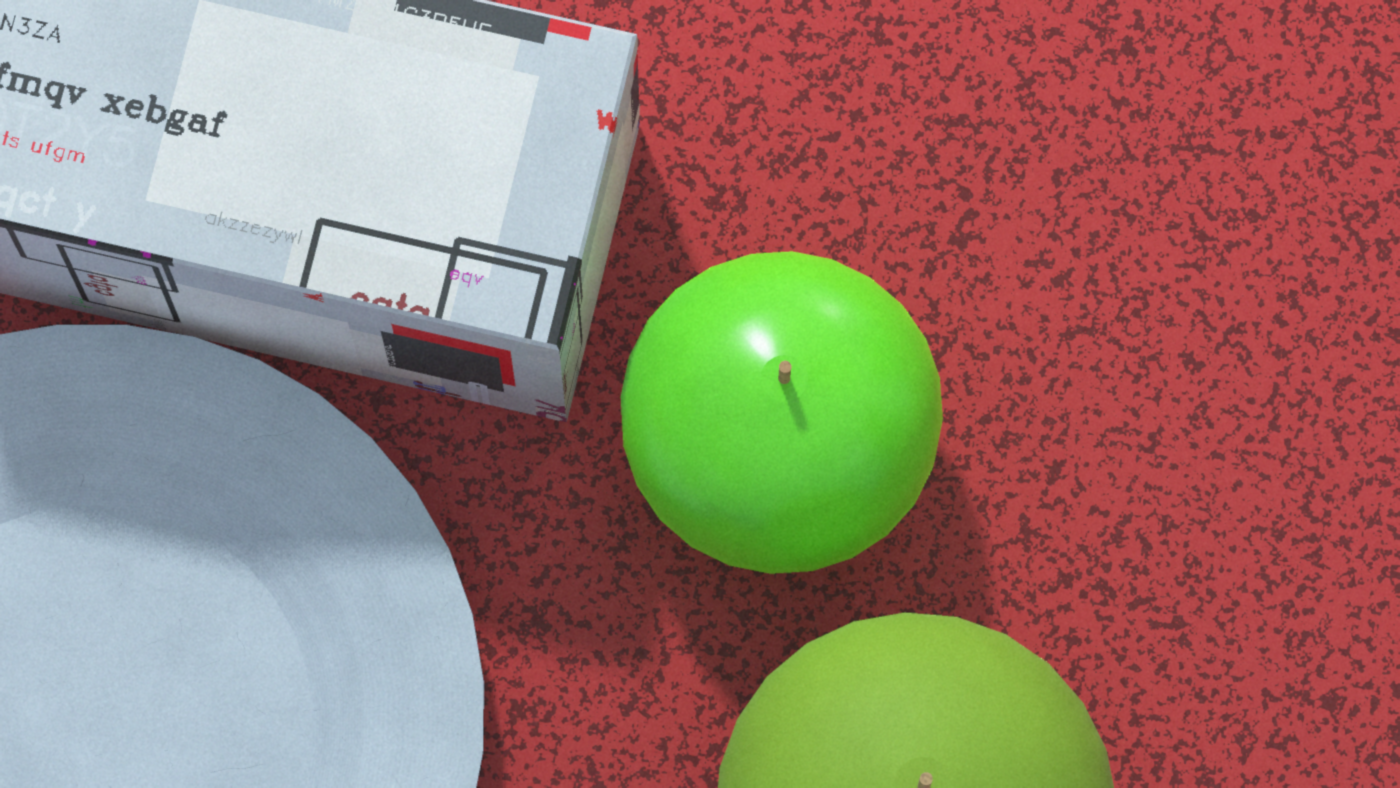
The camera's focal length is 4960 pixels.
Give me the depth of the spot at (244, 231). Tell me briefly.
It's roughly 100.4 centimeters from the lens.
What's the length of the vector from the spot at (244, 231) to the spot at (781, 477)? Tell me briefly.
Roughly 12.0 centimeters.
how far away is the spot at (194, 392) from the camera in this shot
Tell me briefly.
I'd estimate 105.1 centimeters.
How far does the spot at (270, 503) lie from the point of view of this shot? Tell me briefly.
About 104.9 centimeters.
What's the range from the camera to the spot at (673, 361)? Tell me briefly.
Roughly 101.1 centimeters.
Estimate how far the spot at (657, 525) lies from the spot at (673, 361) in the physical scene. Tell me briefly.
Just about 5.9 centimeters.
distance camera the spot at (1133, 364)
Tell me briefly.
106.7 centimeters from the camera.
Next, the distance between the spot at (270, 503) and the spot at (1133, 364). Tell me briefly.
Roughly 18.7 centimeters.
